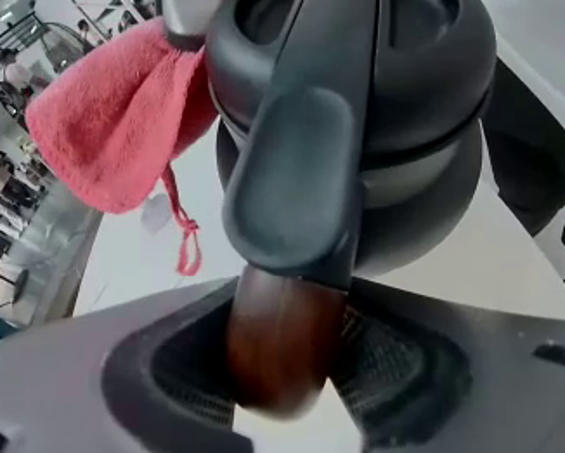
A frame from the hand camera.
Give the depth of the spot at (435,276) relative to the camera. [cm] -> roughly 20.8 centimeters
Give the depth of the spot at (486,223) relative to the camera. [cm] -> roughly 19.9 centimeters
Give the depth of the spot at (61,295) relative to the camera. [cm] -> roughly 174.5 centimeters
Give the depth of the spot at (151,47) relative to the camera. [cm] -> roughly 8.0 centimeters
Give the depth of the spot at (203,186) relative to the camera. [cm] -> roughly 43.8 centimeters
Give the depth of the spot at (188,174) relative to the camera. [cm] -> roughly 48.5 centimeters
